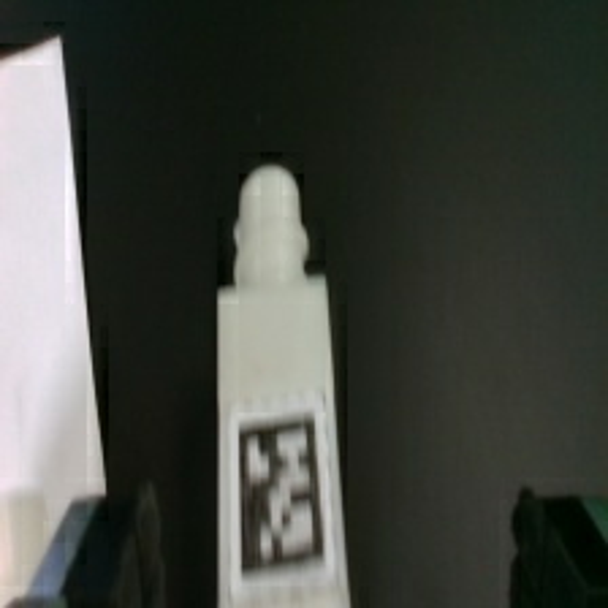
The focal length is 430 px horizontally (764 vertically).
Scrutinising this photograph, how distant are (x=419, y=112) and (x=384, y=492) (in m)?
0.089

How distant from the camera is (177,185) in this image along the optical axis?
0.162 metres

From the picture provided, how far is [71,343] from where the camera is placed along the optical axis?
14.4 centimetres

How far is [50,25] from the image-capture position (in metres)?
0.178

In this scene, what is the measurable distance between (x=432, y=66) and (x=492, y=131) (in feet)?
0.095

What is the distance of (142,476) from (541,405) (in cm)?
13.2

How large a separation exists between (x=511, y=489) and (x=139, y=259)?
134 mm

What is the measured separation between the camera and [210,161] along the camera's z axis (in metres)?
0.165

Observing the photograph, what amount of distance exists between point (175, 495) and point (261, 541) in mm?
44

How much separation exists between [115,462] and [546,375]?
0.475ft

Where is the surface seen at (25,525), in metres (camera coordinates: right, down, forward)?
(-0.072, 0.032, 0.109)

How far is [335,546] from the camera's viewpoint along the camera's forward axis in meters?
0.102

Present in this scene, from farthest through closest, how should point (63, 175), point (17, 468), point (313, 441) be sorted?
point (63, 175)
point (17, 468)
point (313, 441)

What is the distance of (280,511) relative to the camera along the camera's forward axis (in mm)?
104

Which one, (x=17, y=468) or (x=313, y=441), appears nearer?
(x=313, y=441)

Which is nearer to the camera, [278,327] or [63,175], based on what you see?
[278,327]

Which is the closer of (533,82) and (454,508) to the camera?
(454,508)

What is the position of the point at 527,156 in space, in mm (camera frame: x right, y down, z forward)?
(88, -32, 173)

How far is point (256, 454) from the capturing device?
10.7cm

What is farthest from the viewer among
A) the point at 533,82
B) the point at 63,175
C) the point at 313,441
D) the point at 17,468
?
the point at 533,82

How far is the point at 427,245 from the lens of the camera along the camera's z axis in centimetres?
16.0

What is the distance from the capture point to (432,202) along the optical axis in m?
0.165

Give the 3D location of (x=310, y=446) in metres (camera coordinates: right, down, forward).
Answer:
(0.001, 0.021, 0.108)
